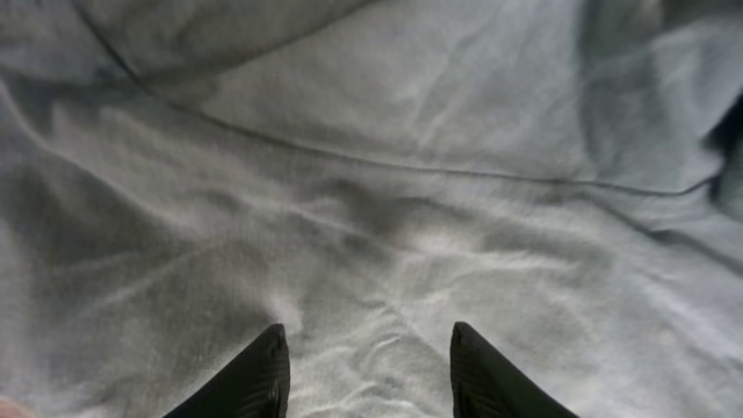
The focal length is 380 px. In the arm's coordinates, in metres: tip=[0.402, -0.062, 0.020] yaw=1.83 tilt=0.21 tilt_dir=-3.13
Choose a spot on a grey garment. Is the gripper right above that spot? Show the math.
Grey garment: pixel (365, 172)
Where the gripper would land: (365, 289)
Gap right in the image ≈ 0.000 m
Gap up in the image ≈ 0.038 m
Image right, in the arm's axes = (cos(yaw), sin(yaw)) = (cos(1.83), sin(1.83)) = (-0.256, 0.967)
Image up, in the arm's axes = (-sin(yaw), cos(yaw)) = (-0.967, -0.256)
Move = gap right · image right + gap up · image up = 0.000 · (-0.256, 0.967) + 0.038 · (-0.967, -0.256) = (-0.037, -0.010) m
New position = tip + move = (0.402, -0.062) + (-0.037, -0.010) = (0.365, -0.072) m
Length of the move = √((-0.037)² + (-0.010)²) = 0.038 m
Lined up (within 0.02 m)? 0.038 ≥ 0.02, so no
